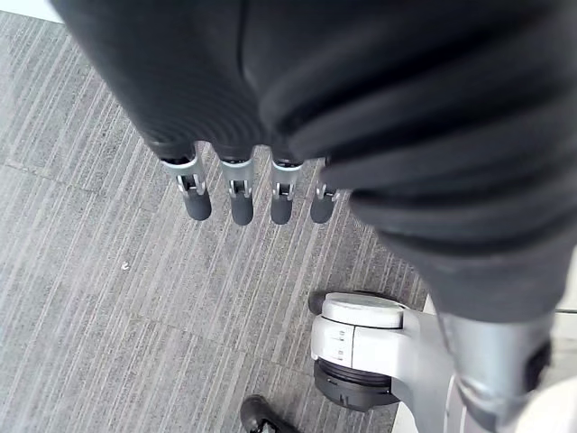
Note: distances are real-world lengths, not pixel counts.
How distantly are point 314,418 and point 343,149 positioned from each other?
64.6 centimetres

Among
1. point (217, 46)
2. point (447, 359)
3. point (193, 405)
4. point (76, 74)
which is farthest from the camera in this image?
point (76, 74)

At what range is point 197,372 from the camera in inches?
22.61

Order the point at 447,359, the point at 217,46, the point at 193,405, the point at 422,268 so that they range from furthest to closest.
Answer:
the point at 193,405 > the point at 447,359 > the point at 422,268 > the point at 217,46

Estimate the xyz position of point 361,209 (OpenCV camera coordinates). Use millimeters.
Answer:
(19, -4, 81)

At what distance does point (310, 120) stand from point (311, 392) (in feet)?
2.049

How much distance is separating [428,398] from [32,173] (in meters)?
0.865

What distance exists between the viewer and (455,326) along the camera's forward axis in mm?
112

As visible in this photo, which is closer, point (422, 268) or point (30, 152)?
point (422, 268)

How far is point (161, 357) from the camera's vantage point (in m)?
0.578

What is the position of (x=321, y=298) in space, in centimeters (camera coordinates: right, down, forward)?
(5.2, 16.0, 58.9)

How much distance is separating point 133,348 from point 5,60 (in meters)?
0.776

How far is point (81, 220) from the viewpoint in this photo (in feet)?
2.029

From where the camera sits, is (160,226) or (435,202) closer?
(435,202)

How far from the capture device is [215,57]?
6.2 cm

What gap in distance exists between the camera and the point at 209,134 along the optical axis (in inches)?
3.57

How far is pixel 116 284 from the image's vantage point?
598mm

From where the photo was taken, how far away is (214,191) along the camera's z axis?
24.59 inches

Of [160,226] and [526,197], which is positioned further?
[160,226]

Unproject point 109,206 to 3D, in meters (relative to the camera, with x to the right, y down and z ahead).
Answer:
(-0.427, -0.040, 0.624)

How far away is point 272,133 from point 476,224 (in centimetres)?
6.0

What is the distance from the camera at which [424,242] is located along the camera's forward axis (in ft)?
0.253

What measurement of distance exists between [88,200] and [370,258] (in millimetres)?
647
